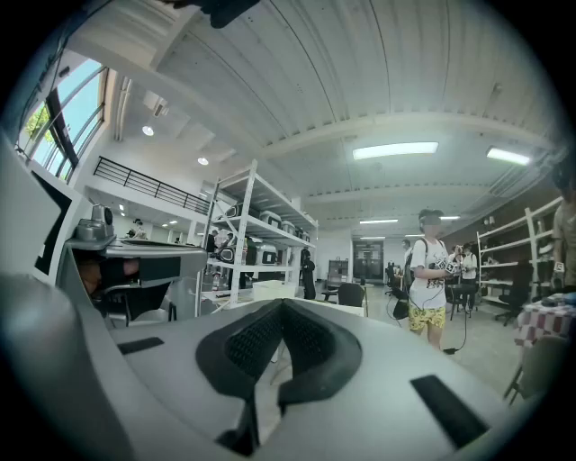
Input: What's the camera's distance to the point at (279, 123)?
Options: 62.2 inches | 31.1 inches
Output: 62.2 inches
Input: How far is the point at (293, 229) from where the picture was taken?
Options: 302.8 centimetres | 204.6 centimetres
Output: 204.6 centimetres
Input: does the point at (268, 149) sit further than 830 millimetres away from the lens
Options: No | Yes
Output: Yes
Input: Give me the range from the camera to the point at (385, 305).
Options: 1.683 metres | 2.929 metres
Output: 2.929 metres
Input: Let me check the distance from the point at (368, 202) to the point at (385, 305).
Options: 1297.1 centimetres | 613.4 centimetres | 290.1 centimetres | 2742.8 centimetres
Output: 290.1 centimetres
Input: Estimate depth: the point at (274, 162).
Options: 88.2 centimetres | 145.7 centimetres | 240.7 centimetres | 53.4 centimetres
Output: 240.7 centimetres
